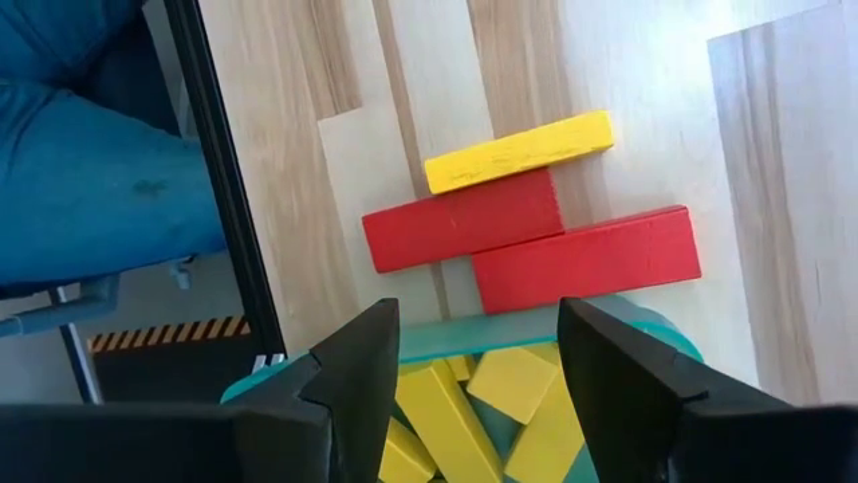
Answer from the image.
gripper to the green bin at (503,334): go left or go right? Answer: right
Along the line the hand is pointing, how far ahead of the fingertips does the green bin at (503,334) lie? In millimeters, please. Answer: 41
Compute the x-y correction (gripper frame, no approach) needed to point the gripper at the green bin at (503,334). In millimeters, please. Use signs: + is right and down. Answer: (14, 30)
